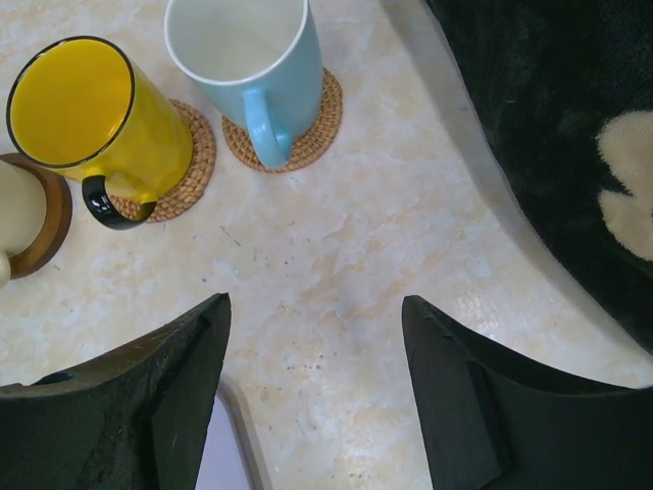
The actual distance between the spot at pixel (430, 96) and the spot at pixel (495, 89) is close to 8.1 centimeters.
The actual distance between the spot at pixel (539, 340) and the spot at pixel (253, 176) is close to 23.7 centimeters.
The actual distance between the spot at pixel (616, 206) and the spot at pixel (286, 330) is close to 21.2 centimeters.
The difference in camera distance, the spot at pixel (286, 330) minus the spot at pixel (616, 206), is 9.9 centimeters.
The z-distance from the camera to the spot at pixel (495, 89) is 23.0 centimeters.
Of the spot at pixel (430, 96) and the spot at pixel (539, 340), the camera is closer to the spot at pixel (539, 340).
